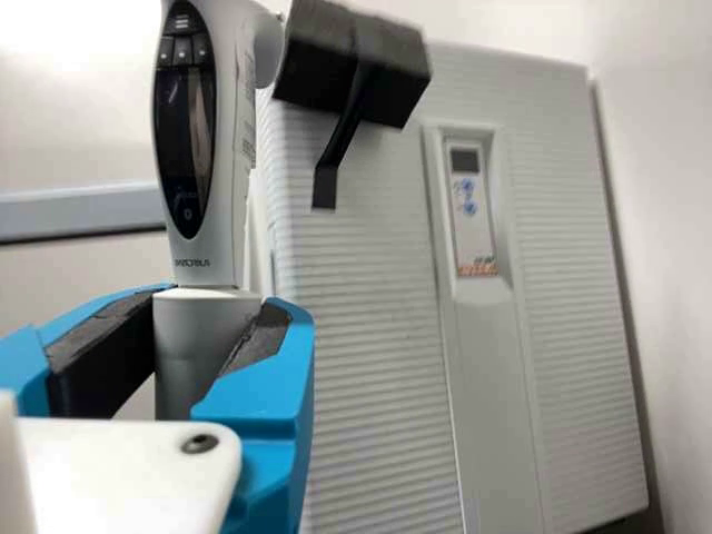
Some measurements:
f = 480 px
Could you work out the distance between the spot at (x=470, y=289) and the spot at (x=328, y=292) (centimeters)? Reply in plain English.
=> 13.0 centimeters or so.
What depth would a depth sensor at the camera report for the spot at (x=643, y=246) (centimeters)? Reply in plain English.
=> I'd estimate 48.3 centimeters.
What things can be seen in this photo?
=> A handheld lab device, blue gripper jaws, a ridged white cabinet, a black block
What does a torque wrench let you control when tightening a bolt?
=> How much turning force is applied
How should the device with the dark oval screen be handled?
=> Grip it gently and keep it upright
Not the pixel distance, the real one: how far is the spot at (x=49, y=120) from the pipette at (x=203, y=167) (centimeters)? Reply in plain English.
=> Best guess: 85.3 centimeters.
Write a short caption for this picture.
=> Robot gripper at work in a lab
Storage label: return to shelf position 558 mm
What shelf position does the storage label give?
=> The label gives a shelf position of 558 mm.
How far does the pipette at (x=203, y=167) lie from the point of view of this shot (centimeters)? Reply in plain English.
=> 11.6 centimeters.
